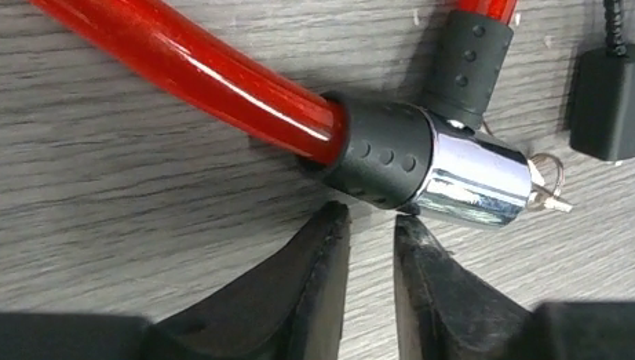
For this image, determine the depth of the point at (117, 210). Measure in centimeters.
About 12.5 cm.

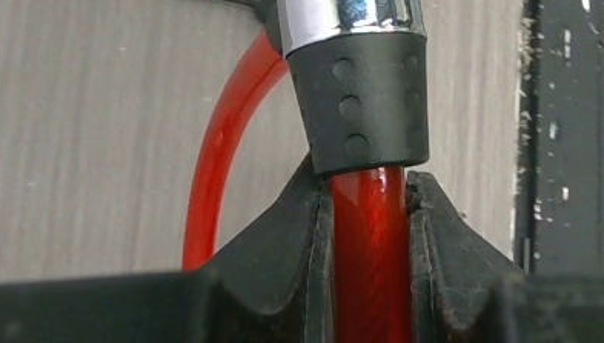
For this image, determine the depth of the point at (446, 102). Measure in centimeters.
About 41.2 cm.

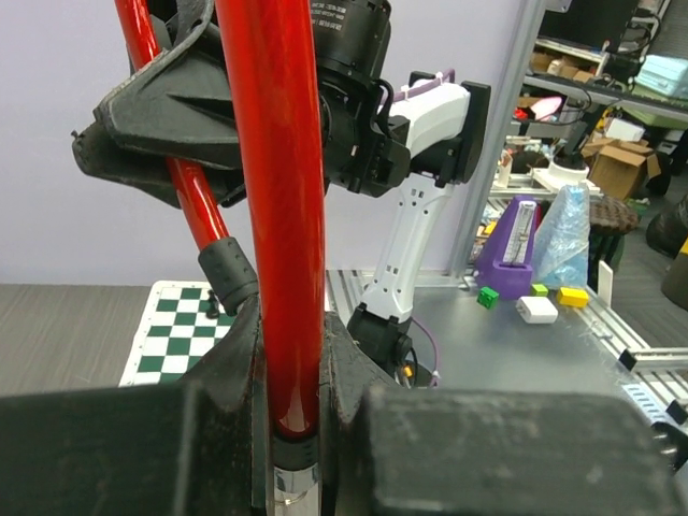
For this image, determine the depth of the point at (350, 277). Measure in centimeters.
About 97.9 cm.

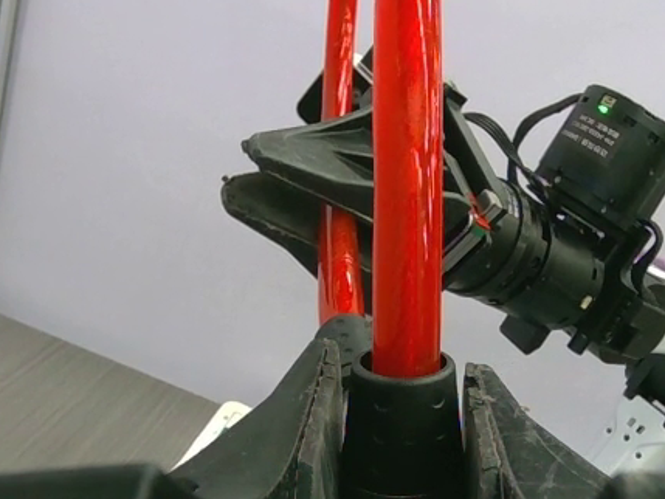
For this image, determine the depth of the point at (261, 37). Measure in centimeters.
About 82.1 cm.

